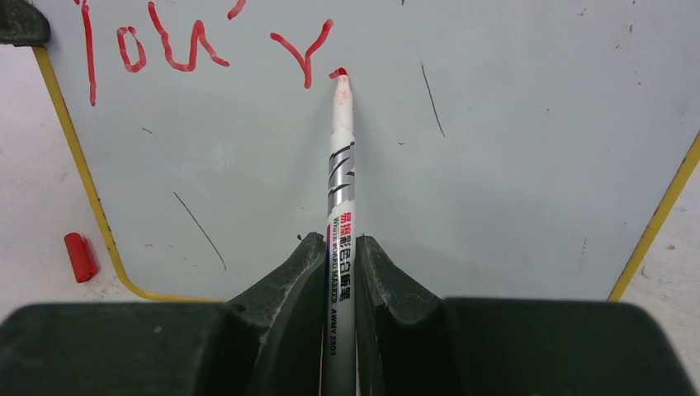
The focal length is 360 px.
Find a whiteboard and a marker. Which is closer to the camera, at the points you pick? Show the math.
Whiteboard: pixel (528, 98), depth ≈ 15.0 cm
Marker: pixel (338, 330), depth ≈ 10.8 cm
Depths: 10.8 < 15.0
Closer: marker
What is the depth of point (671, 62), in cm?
13.9
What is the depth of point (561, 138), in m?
0.16
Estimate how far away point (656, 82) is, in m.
0.14
